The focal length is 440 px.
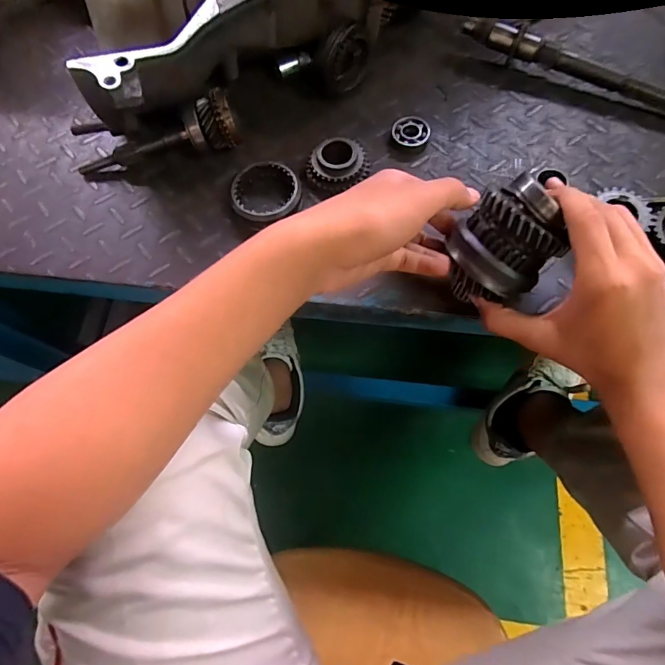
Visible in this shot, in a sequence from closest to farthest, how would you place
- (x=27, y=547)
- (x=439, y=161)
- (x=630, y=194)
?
(x=27, y=547), (x=630, y=194), (x=439, y=161)

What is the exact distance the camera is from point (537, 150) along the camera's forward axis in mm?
450

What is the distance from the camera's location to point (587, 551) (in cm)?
89.8

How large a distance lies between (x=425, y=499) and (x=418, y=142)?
2.695ft

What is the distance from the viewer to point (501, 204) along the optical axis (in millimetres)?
316

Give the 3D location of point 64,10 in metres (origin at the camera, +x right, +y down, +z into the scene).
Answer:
(-0.333, -0.399, 0.540)

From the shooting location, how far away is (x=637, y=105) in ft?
1.556

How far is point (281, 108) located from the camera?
1.593 ft

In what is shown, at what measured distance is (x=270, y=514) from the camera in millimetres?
926

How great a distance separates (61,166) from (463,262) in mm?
428

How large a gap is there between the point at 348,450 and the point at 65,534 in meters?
0.782

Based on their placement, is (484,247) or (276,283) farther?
(484,247)

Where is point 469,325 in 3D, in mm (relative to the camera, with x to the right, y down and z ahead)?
(124, -7, 395)

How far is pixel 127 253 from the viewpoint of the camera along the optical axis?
0.424 m

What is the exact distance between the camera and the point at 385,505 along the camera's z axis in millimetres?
998

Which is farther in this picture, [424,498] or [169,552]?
[424,498]

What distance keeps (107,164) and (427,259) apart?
35.2 cm

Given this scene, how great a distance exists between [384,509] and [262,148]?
82.7 centimetres

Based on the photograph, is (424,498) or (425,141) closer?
(425,141)

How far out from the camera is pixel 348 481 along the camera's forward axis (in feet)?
3.203

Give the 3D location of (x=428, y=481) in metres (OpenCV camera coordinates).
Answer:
(0.224, 0.348, 1.019)

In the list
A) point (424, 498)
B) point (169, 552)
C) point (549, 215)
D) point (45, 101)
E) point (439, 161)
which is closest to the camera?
point (169, 552)

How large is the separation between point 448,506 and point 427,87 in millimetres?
869
